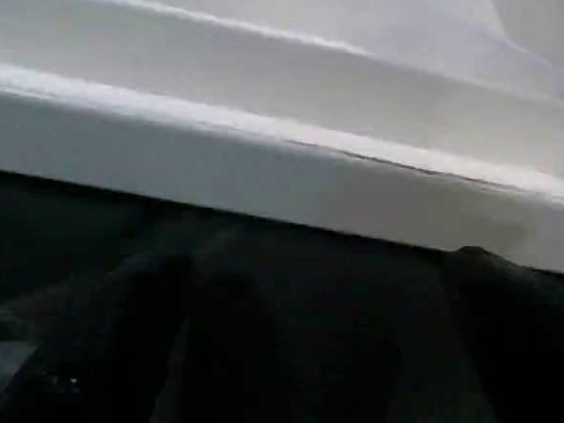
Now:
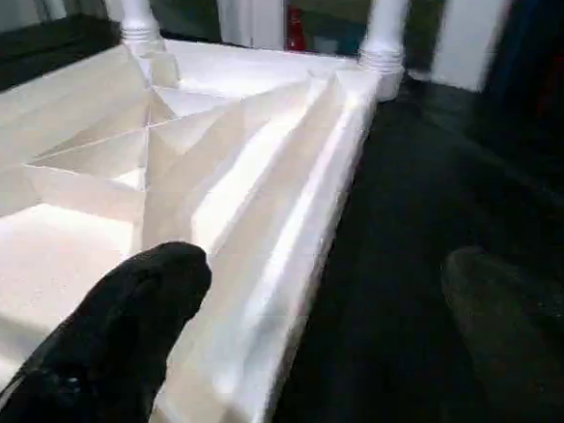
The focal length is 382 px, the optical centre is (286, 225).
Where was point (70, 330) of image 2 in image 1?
on the gripper
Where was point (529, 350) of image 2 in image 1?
on the gripper
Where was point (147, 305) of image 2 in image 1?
on the gripper
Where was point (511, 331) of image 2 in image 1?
on the gripper
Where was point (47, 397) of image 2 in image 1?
on the gripper
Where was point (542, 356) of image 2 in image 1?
on the gripper
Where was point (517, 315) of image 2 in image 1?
on the gripper
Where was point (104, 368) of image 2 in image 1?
on the gripper
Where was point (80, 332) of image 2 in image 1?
on the gripper
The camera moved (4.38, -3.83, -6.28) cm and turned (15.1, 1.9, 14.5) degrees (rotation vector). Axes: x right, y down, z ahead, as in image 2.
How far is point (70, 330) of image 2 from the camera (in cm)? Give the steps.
Same point in image 1: it moves with the camera, so can't triangulate
Estimated depth ≈ 6.4 cm
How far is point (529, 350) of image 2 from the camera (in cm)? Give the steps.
Same point in image 1: it moves with the camera, so can't triangulate
Estimated depth ≈ 6.9 cm
